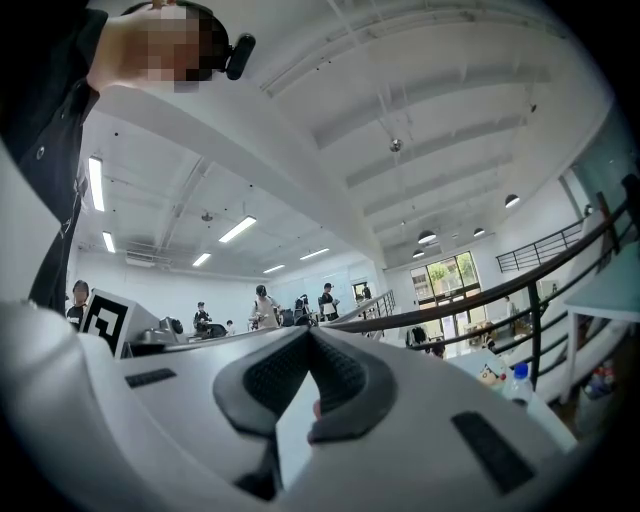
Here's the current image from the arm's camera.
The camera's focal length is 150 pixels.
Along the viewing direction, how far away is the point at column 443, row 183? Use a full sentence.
From the viewpoint of this photo, the point at column 443, row 183 is 334 cm away.

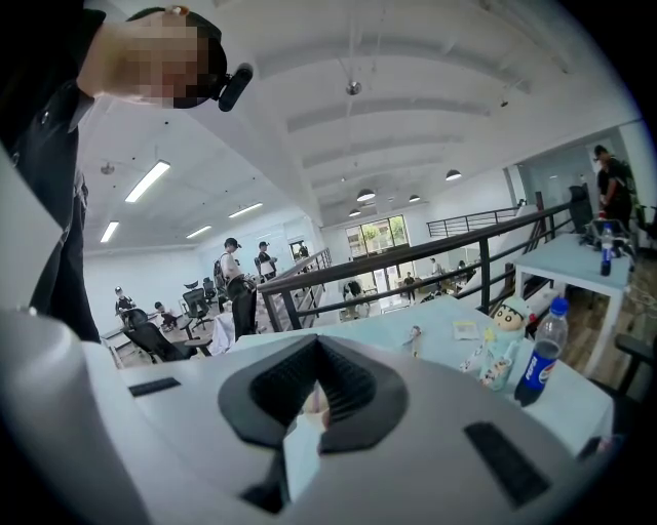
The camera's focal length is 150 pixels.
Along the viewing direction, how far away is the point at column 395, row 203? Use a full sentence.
From the viewpoint of this photo, the point at column 395, row 203 is 641 cm away.

